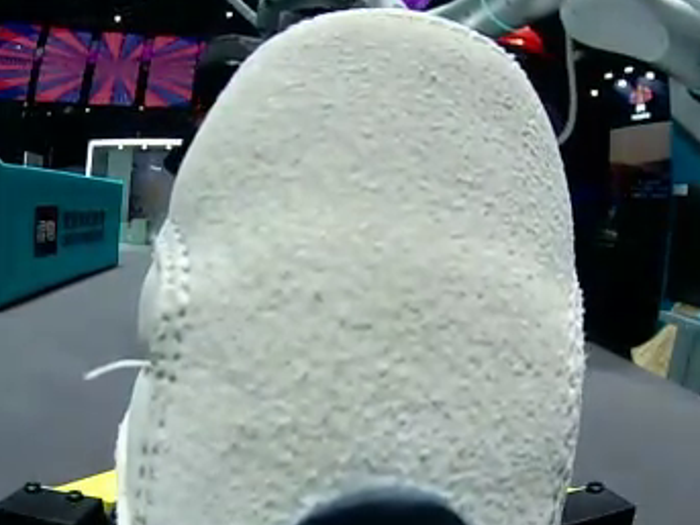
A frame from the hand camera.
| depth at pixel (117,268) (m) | 0.62 |
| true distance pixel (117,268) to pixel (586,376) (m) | 0.65 |
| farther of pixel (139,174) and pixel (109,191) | pixel (139,174) |
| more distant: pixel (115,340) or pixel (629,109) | pixel (629,109) |
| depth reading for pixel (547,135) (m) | 0.07 |
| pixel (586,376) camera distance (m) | 0.31 |
